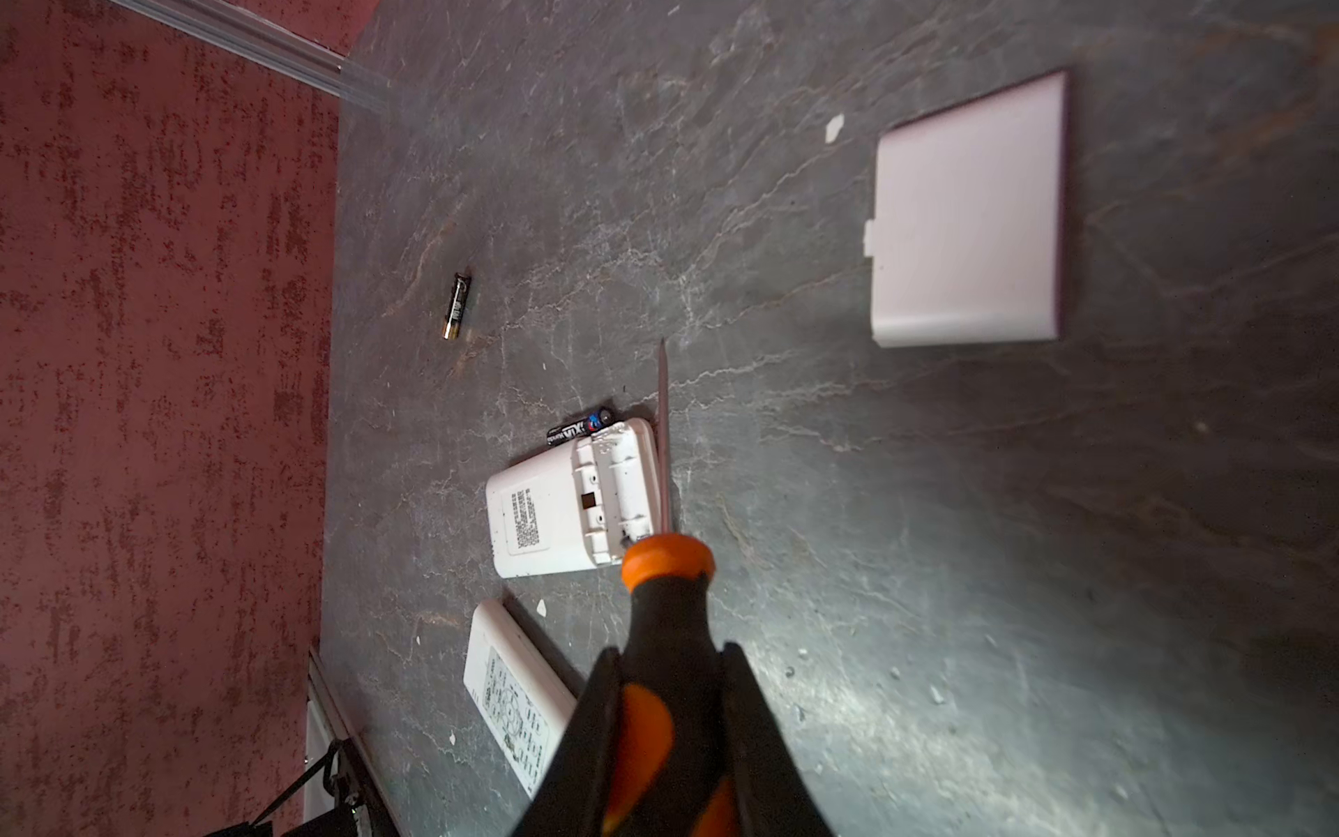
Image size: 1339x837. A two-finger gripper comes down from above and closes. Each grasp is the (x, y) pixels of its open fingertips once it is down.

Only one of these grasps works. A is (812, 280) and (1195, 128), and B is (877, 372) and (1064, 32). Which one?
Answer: A

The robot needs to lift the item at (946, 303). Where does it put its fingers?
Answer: [[840, 227], [1129, 223]]

